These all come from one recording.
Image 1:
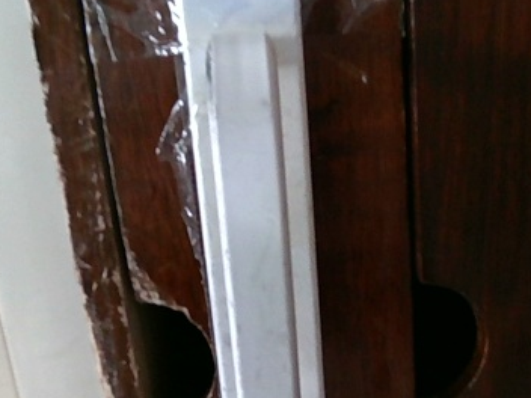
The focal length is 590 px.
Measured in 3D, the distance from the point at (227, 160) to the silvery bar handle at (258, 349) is 2 in.
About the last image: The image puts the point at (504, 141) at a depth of 6 in.
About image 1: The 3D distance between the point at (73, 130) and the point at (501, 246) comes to 5 in.
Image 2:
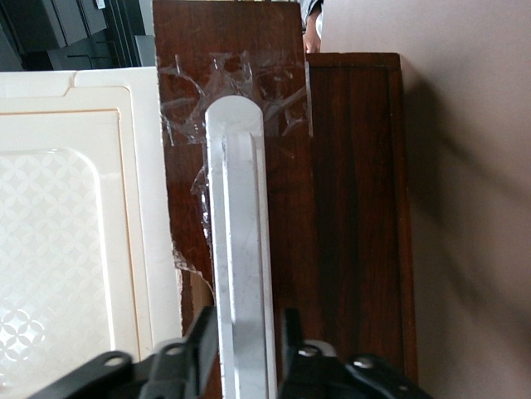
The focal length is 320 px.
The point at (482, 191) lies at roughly 8 in from the camera.
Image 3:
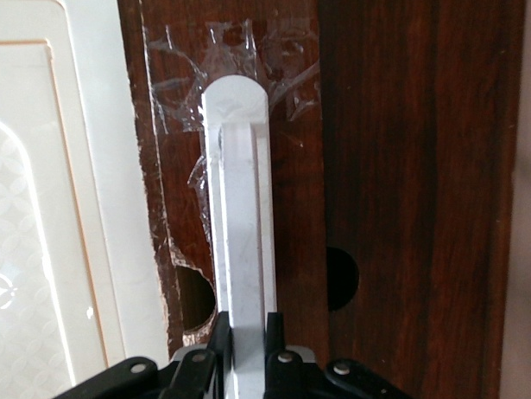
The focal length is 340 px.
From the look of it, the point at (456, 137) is 7 in from the camera.
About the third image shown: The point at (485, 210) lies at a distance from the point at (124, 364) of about 8 in.
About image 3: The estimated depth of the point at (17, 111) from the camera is 7 in.
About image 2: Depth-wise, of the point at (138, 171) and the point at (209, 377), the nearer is the point at (209, 377).
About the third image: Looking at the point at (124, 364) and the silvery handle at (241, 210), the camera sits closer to the point at (124, 364).
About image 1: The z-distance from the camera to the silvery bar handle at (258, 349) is 6 in.
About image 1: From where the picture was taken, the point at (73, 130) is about 6 in away.
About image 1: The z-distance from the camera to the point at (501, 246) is 7 in.
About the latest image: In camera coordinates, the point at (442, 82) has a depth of 7 in.
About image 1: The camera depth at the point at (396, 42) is 6 in.
